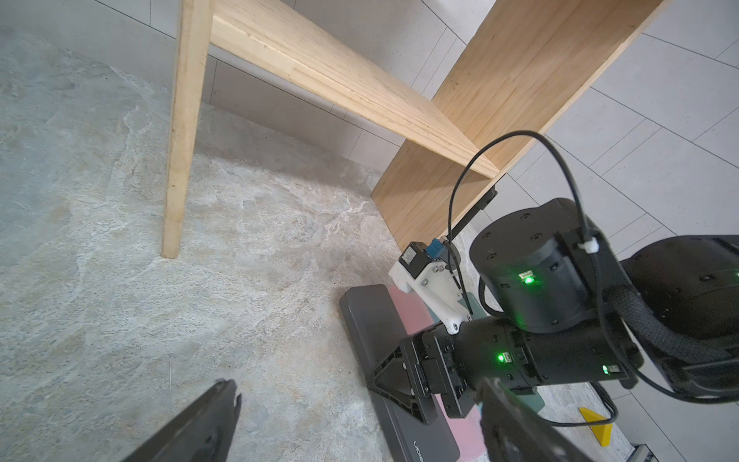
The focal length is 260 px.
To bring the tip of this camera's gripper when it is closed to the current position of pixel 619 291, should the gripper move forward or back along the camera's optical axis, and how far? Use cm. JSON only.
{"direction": "forward", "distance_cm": 5.9}

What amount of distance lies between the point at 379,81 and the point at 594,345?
12.41 inches

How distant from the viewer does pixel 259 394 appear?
0.229m

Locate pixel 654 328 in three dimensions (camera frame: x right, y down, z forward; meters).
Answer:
(0.168, 0.045, 0.147)

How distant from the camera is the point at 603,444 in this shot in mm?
454

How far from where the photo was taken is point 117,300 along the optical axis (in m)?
0.218

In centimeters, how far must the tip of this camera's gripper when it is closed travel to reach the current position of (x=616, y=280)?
17.0

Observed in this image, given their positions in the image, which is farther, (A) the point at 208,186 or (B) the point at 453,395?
(A) the point at 208,186

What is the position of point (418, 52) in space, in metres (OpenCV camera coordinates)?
(0.128, -0.381, 0.553)

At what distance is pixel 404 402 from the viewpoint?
248mm

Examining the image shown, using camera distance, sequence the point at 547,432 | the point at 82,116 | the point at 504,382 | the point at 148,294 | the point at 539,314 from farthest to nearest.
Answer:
the point at 82,116
the point at 148,294
the point at 504,382
the point at 539,314
the point at 547,432

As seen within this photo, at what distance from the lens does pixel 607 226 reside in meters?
0.633

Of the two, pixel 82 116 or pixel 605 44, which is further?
pixel 82 116

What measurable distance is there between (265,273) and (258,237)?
0.053 meters

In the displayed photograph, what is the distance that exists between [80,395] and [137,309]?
0.063m

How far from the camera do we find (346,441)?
0.241 meters

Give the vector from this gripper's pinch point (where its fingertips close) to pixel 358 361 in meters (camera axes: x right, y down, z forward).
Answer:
(-0.001, 0.078, 0.203)

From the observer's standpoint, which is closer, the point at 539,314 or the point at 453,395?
the point at 539,314

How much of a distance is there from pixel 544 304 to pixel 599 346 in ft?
0.138

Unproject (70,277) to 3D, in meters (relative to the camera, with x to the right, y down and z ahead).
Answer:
(-0.237, 0.026, 0.211)

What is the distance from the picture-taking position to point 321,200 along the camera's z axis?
458 millimetres

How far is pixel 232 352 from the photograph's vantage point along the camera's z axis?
23.8 cm

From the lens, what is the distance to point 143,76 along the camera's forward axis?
0.436 m

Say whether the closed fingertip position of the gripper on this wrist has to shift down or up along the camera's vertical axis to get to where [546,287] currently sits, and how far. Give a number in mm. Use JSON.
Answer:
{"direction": "up", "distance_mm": 23}

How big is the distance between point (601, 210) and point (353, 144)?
0.636 metres

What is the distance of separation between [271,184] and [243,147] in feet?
0.288

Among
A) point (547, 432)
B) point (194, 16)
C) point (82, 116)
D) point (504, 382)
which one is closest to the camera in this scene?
point (547, 432)
